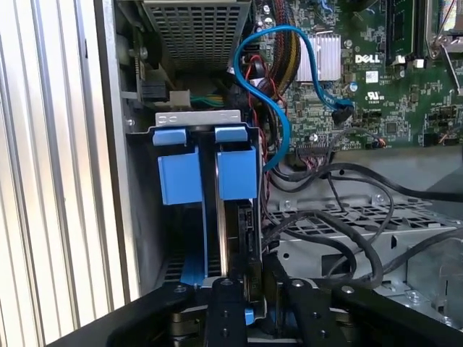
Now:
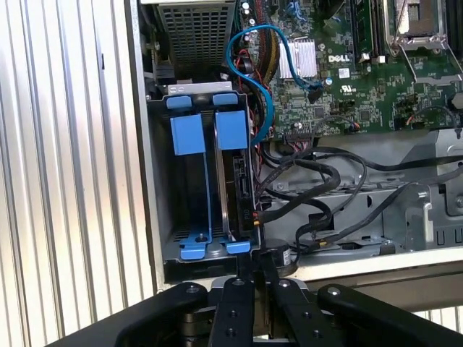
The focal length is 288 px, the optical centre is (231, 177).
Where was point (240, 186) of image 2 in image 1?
[246, 243]
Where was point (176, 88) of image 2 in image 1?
[166, 117]
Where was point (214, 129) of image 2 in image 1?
[215, 169]
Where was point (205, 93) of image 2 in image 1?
[205, 124]
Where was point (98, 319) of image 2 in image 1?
hidden
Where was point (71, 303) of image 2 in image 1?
[50, 325]
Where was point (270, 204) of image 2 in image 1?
[278, 242]
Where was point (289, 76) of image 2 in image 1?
[308, 79]
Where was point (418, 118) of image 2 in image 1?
[452, 134]
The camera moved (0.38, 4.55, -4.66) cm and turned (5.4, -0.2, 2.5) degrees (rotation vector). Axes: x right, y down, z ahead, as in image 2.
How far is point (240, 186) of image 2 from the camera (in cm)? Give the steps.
In image 1: (246, 243)
Lens distortion: small
Without the rotation = (246, 243) rotated by (-5.4, 0.2, -2.5) degrees = (251, 272)
Parallax in y = 272 − 186 = 86 px
Pixels from centre = 272 − 177 = 95 px
Depth = (focal length × move down − pixels from centre × move ahead) / parallax = (288 × 4.55 − 95 × (-4.66)) / 86 = (1310.4 − (-442.7)) / 86 = 1753.1 / 86 = 20.4 cm
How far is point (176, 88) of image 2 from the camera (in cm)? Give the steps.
In image 1: (166, 117)
Lens distortion: small
Without the rotation = (166, 117) rotated by (-5.4, 0.2, -2.5) degrees = (166, 148)
Parallax in y = 148 − 88 = 60 px
Pixels from centre = 148 − 177 = -29 px
Depth = (focal length × move down − pixels from centre × move ahead) / parallax = (288 × 4.55 − (-29) × (-4.66)) / 60 = (1310.4 − 135.14) / 60 = 1175.26 / 60 = 19.6 cm
